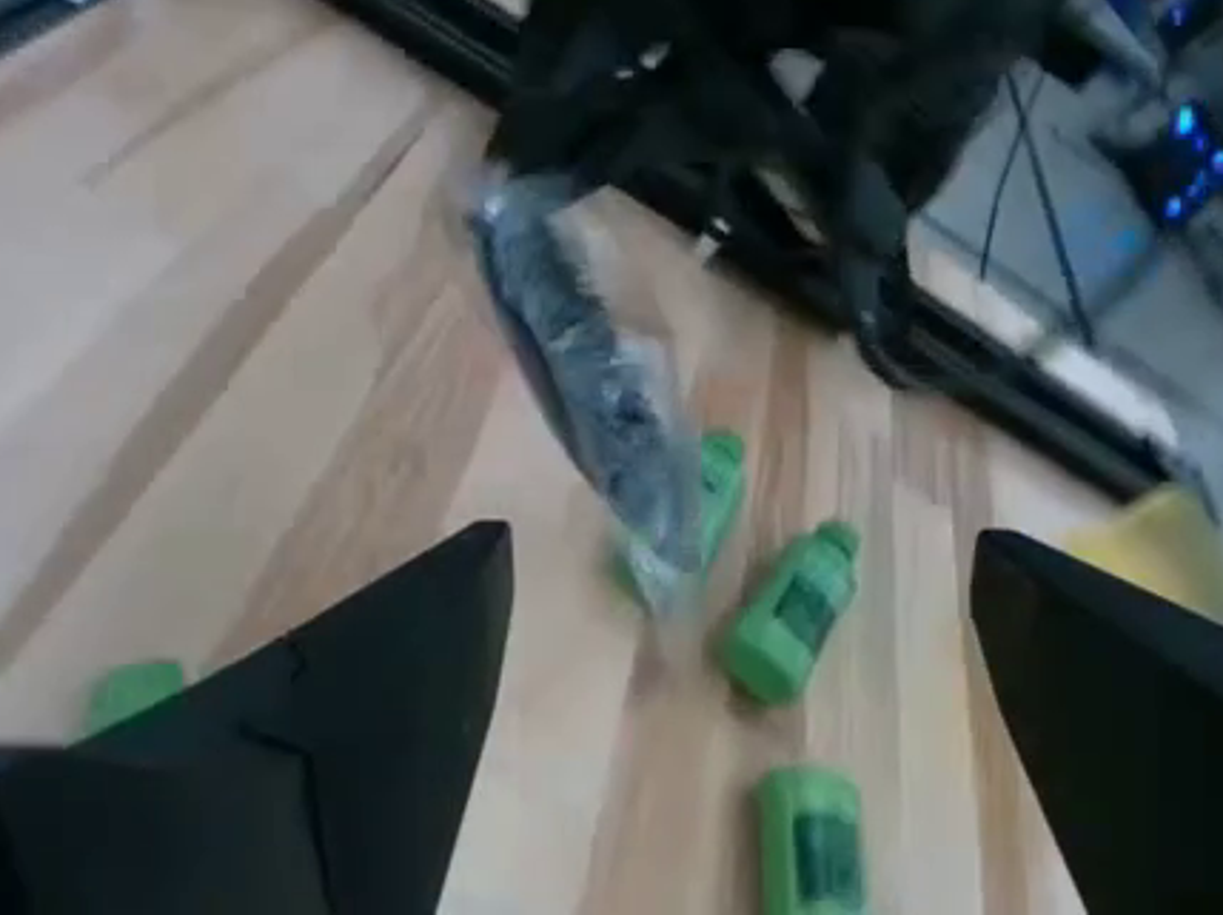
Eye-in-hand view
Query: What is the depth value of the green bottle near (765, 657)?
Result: 36.0 centimeters
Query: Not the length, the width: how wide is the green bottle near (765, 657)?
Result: 3.2 centimeters
